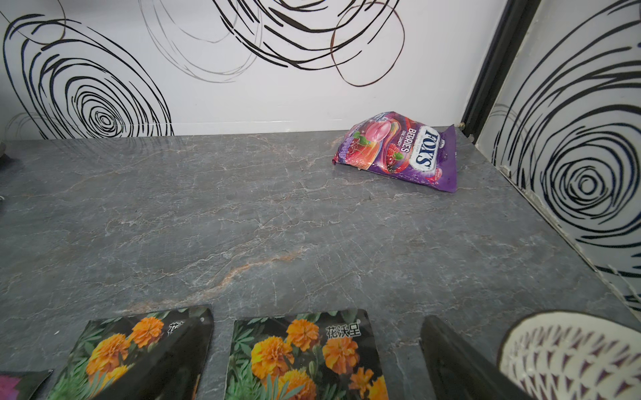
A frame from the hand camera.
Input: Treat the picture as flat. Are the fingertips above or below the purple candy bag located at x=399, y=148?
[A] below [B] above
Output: A
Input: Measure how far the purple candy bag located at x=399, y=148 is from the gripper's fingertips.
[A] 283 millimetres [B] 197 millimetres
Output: A
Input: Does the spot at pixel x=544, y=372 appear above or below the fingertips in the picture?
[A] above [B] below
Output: B
